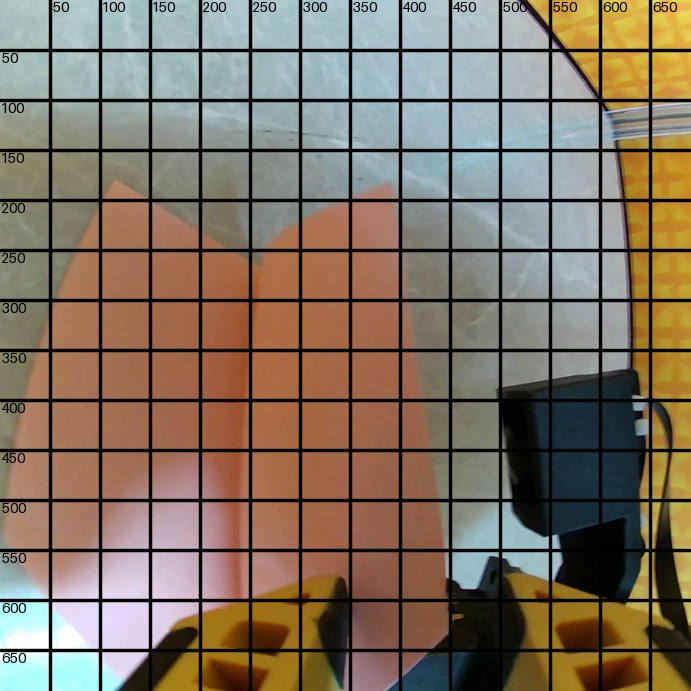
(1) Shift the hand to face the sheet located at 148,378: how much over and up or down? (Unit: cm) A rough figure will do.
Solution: Correction is 6 cm to the left and 3 cm up.
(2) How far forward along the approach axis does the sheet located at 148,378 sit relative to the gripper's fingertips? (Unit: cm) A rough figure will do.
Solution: Around 3 cm to go.
